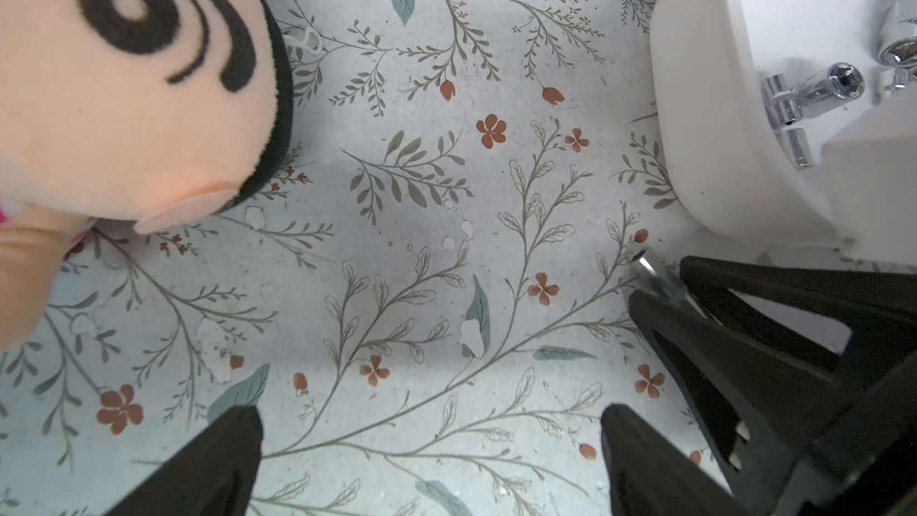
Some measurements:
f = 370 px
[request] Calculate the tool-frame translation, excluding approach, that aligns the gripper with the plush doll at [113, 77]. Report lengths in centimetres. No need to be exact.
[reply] Move the gripper 8 cm left and 8 cm up.
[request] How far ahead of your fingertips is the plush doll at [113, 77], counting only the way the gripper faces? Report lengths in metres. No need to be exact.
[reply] The plush doll at [113, 77]: 0.03 m.
